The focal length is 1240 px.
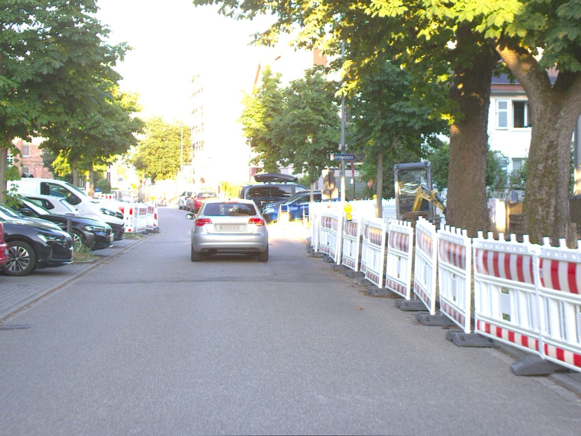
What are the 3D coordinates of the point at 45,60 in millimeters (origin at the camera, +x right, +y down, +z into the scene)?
(-5412, -3455, 27525)

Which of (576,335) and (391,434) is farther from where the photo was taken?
(576,335)

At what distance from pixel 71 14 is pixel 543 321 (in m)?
18.1

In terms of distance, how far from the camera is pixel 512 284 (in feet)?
39.2

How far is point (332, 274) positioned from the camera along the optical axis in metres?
23.1

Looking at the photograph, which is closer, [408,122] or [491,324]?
[491,324]

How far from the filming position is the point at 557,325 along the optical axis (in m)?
10.6

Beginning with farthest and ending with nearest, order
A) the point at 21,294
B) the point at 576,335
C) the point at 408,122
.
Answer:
the point at 408,122 → the point at 21,294 → the point at 576,335

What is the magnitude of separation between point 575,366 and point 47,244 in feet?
48.2

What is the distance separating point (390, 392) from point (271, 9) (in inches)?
594

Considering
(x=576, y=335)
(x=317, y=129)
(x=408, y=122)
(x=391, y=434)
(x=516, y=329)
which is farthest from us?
(x=317, y=129)

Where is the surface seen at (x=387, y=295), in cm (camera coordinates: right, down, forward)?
(147, 115, 1871)

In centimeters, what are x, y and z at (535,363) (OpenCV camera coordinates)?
(212, 125, 1077)

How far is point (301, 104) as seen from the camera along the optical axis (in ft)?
189

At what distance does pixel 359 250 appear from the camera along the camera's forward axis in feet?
81.1

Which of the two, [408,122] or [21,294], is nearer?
[21,294]

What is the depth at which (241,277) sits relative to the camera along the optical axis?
71.8ft

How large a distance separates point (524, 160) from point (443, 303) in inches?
1654

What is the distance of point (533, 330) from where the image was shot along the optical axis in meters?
11.3

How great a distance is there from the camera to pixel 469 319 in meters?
13.4

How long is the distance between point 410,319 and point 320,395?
19.4 feet

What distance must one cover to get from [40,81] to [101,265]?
572cm

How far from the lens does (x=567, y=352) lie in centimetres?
1032
